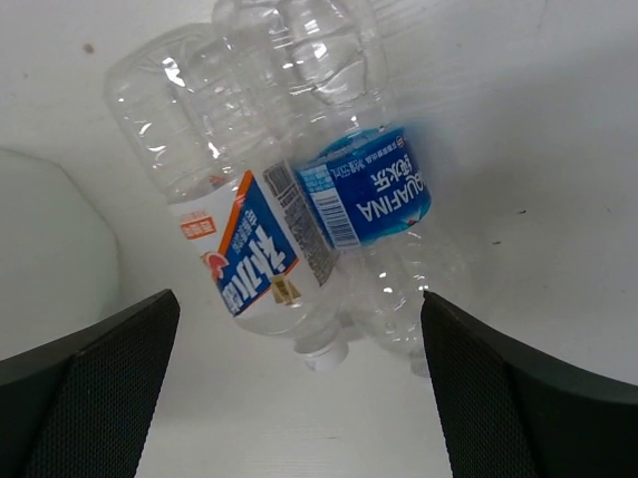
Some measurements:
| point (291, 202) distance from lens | 219 mm |
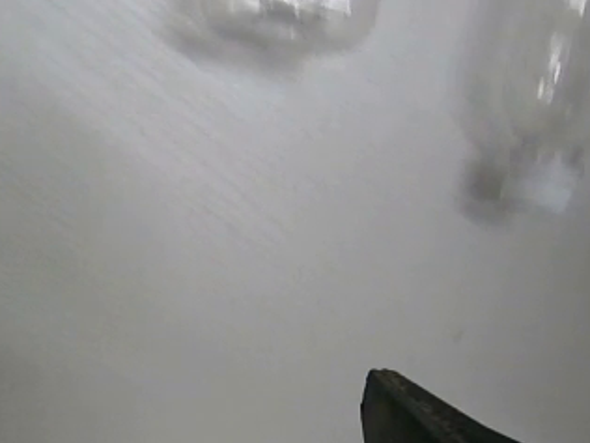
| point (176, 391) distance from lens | 349 mm |
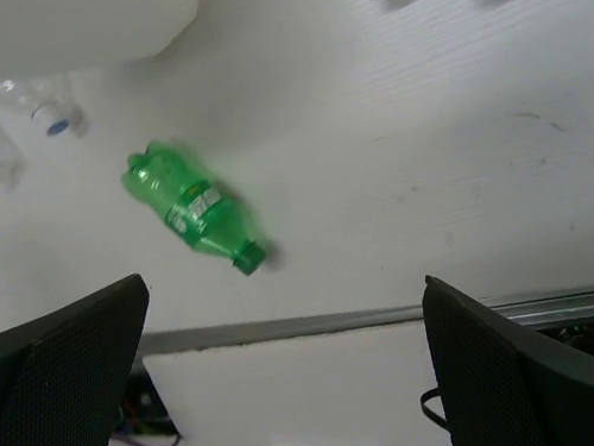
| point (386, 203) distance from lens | 407 mm |
